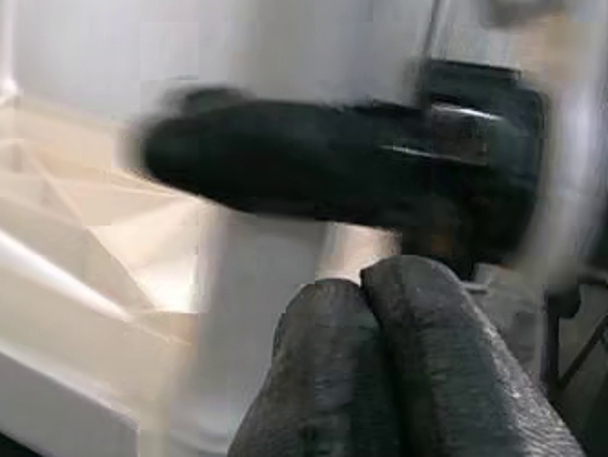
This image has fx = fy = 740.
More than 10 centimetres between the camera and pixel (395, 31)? yes
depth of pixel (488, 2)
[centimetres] approximately 19.4 centimetres
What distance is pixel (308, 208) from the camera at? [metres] approximately 0.201 metres
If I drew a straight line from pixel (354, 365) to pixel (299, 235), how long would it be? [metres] approximately 0.141 metres
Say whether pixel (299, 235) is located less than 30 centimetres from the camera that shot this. yes
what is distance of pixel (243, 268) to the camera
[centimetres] approximately 22.0 centimetres
